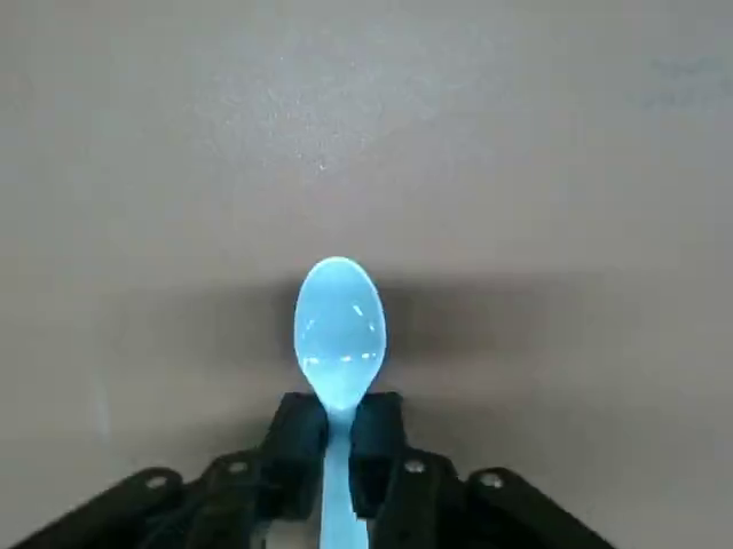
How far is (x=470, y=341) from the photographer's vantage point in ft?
0.537

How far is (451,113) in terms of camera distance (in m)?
0.151

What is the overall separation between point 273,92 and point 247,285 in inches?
2.68

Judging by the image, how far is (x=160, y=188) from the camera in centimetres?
15.6

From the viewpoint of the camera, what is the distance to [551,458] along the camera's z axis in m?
0.171

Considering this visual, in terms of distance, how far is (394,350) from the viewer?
6.46 inches

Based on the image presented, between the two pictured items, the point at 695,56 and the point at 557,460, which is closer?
the point at 695,56

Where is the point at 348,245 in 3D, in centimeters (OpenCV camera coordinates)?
(-0.8, -1.2, 15.8)

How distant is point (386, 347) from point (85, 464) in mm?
129

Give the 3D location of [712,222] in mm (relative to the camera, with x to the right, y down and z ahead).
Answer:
(122, -20, 156)

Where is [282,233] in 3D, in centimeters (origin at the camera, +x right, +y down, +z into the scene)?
(-3.1, -1.6, 15.8)

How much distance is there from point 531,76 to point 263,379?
0.471 feet

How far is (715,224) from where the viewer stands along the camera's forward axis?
156mm

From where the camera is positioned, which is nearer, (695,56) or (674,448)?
(695,56)

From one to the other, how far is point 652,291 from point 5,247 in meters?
0.236

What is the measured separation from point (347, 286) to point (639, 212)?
0.107 m

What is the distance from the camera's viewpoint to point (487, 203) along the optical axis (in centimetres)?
15.6

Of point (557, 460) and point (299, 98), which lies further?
point (557, 460)

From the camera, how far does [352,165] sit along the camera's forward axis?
0.505 ft

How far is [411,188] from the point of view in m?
0.155

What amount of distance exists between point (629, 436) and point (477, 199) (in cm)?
10.9
